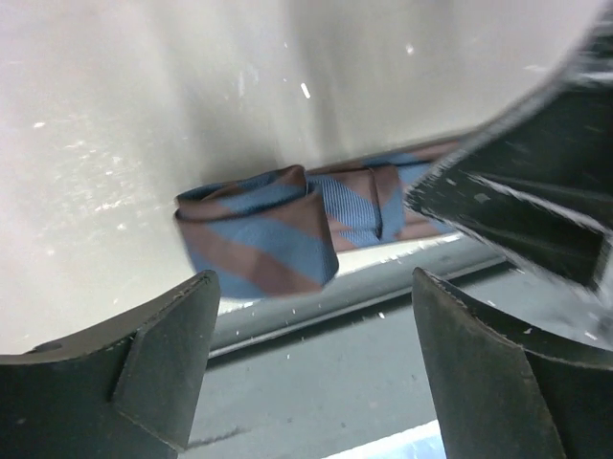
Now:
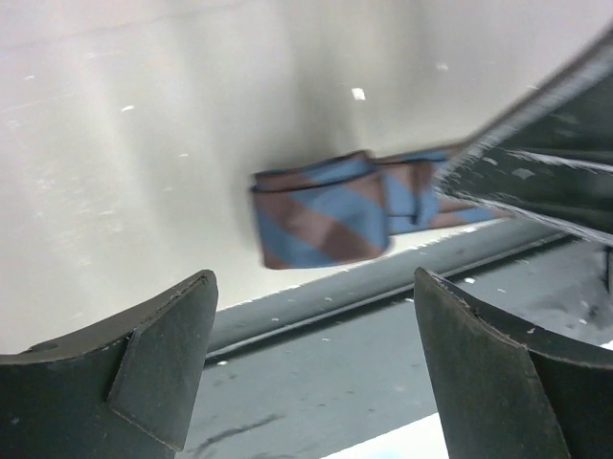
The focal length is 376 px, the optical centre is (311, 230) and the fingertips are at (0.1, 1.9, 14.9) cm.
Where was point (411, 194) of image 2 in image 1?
[372, 206]
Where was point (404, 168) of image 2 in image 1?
[363, 176]
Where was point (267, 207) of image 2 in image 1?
[192, 235]
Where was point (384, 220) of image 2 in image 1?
[327, 244]
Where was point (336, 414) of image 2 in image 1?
[306, 429]
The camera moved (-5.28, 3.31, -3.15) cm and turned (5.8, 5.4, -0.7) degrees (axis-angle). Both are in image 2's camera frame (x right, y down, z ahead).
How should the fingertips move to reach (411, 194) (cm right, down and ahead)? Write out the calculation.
In image 1: (372, 206)
Lens distortion: small
Without the rotation = (372, 206) rotated by (-5.8, -5.4, 0.7) degrees = (336, 245)
Parallax in x = 336 - 411 = -75 px
Pixels from centre = 336 - 311 = 25 px
Depth = (focal length × move right - pixels from centre × move ahead) / parallax = (376 × (-5.28) - 25 × (-3.15)) / (-75) = (-1985.28 - (-78.75)) / (-75) = -1906.53 / (-75) = 25.4 cm
Right of the camera = (x - centre x) × depth / focal length = (411 - 311) × 25.4 / 376 = 6.8 cm
Down from the camera = (y - centre y) × depth / focal length = (194 - 230) × 25.4 / 376 = -2.4 cm
Offset = (right, down, depth) - fingertips = (6.8, -2.4, 25.4) - (0.1, 1.9, 14.9) = (6.7, -4.3, 10.5) cm
Would the fingertips close on that exact spot? no
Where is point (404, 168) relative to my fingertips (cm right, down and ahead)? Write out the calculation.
In image 1: (363, 176)
Lens distortion: small
Without the rotation = (363, 176) rotated by (-5.8, -5.4, 0.7) degrees = (327, 215)
Parallax in x = 327 - 404 = -77 px
Pixels from centre = 327 - 311 = 16 px
Depth = (focal length × move right - pixels from centre × move ahead) / parallax = (376 × (-5.28) - 16 × (-3.15)) / (-77) = (-1985.28 - (-50.4)) / (-77) = -1934.88 / (-77) = 25.1 cm
Right of the camera = (x - centre x) × depth / focal length = (404 - 311) × 25.1 / 376 = 6.2 cm
Down from the camera = (y - centre y) × depth / focal length = (168 - 230) × 25.1 / 376 = -4.1 cm
Offset = (right, down, depth) - fingertips = (6.2, -4.1, 25.1) - (0.1, 1.9, 14.9) = (6.1, -6.0, 10.2) cm
Would the fingertips close on that exact spot? no
